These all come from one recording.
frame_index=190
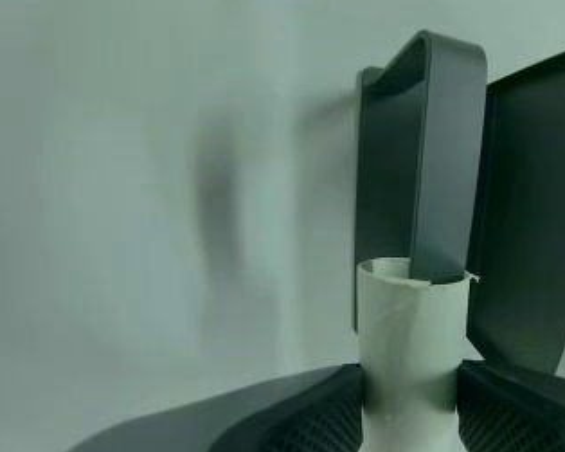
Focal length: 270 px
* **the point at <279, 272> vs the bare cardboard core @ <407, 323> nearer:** bare cardboard core @ <407, 323>
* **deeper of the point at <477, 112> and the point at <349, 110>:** point at <349, 110>
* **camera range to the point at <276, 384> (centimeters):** 7
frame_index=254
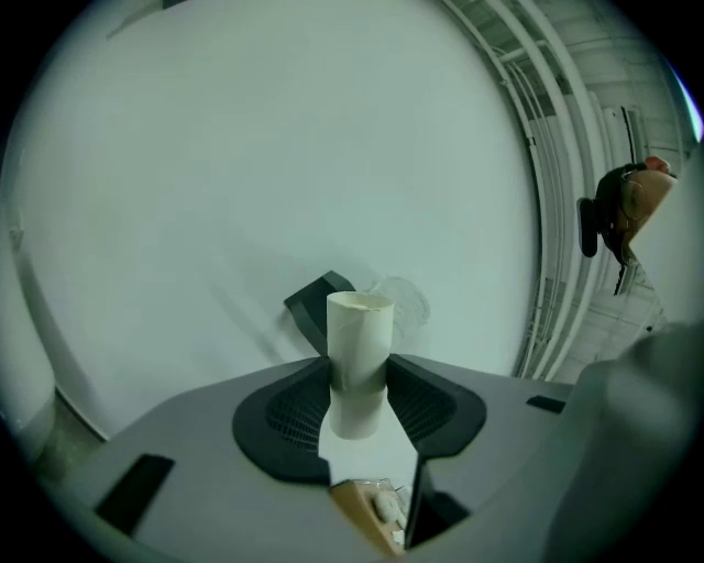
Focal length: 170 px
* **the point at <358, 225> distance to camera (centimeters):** 28
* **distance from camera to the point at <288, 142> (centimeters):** 20
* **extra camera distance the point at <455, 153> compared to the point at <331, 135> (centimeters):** 11
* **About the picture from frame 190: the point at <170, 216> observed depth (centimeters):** 15
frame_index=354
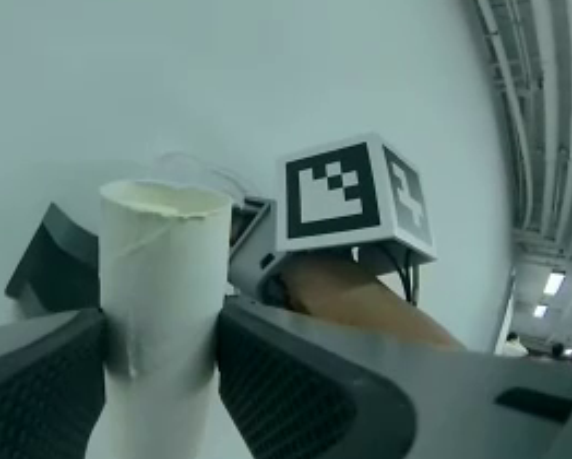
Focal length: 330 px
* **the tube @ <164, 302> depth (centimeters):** 9
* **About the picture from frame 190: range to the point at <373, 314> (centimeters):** 8
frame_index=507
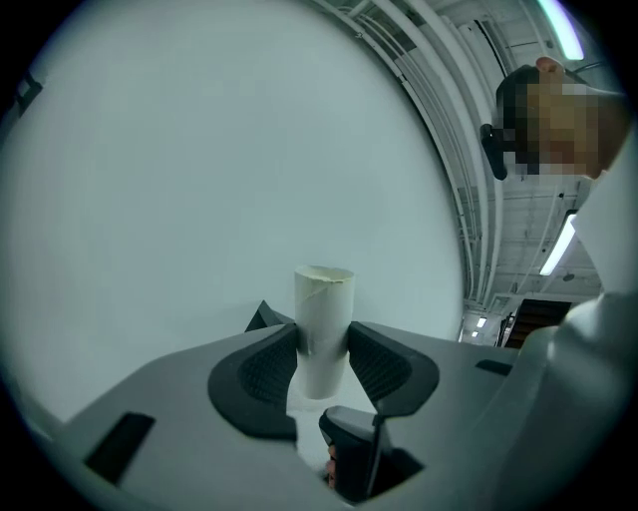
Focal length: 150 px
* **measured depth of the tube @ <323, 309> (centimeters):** 8
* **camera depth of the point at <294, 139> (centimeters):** 27
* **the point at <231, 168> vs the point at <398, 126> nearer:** point at <231, 168>
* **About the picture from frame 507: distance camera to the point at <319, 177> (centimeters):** 30
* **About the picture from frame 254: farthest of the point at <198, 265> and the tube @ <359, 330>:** point at <198, 265>
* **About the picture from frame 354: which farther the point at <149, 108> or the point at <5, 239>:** point at <149, 108>
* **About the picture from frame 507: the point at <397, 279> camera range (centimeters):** 50
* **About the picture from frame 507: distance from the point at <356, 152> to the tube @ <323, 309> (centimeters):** 44
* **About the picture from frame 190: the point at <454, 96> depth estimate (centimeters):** 6
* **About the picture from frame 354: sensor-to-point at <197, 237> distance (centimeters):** 8
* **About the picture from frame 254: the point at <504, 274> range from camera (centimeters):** 59
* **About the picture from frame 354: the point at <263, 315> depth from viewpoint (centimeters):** 10
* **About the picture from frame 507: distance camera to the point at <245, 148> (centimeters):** 22
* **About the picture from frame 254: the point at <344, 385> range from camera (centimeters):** 9
